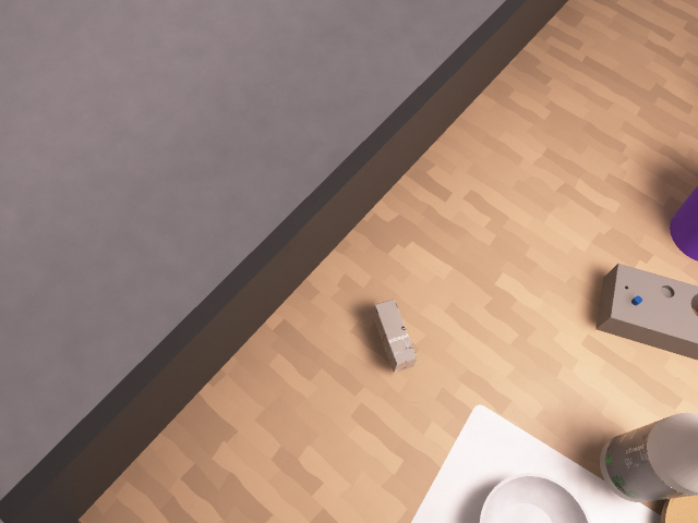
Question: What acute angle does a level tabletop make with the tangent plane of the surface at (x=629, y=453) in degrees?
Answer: 90

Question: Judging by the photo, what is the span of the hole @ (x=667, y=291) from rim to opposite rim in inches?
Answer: 0.6

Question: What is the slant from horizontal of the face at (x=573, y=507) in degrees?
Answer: 64

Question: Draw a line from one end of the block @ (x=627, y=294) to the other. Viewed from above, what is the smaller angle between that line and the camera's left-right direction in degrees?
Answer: 18

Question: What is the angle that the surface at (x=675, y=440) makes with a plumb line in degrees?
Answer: 31

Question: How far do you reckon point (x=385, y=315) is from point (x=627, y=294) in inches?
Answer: 10.7

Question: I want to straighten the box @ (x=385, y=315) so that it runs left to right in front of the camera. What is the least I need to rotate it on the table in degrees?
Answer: 72

